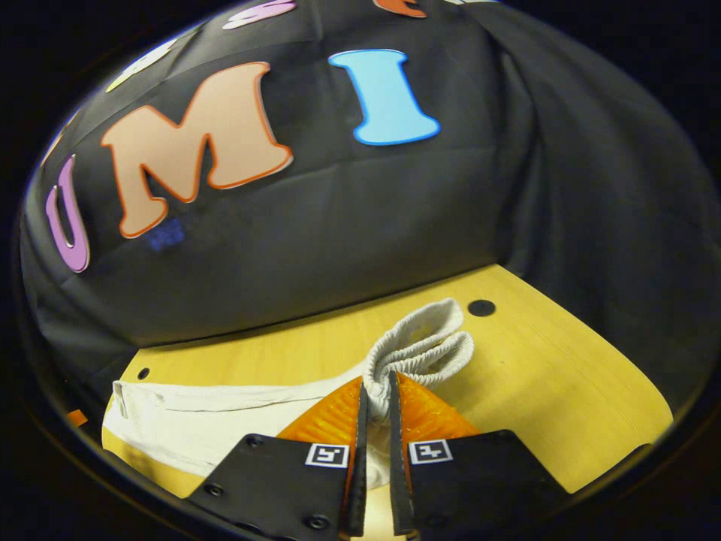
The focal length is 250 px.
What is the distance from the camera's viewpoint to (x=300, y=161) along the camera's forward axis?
358 mm

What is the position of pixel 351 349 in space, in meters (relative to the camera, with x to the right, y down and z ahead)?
(-0.017, 0.155, 0.400)

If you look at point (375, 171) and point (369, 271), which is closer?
point (375, 171)

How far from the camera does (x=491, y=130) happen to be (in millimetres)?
382

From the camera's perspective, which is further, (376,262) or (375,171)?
(376,262)

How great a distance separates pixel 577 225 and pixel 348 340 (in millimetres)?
636

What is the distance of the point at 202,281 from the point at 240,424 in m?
0.307

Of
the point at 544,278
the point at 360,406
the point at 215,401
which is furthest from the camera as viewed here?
the point at 544,278

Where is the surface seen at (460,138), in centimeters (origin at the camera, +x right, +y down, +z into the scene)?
(19.2, -30.0, 38.5)

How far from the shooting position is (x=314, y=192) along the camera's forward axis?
1.263 ft

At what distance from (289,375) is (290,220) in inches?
11.76

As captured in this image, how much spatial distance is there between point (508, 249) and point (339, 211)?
421mm

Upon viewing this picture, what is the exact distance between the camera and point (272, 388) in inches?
13.06

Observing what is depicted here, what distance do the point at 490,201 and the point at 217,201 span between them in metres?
0.533

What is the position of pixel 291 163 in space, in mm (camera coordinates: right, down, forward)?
(-117, -202, 356)

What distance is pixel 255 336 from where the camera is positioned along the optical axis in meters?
0.486

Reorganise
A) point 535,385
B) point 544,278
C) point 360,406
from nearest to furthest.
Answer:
point 360,406 → point 535,385 → point 544,278

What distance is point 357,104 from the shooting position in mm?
332

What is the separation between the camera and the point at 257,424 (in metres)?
0.261

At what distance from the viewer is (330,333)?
45.7 cm

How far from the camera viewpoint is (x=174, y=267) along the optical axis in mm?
377

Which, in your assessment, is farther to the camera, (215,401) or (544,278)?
(544,278)

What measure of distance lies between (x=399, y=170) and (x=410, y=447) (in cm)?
43.3
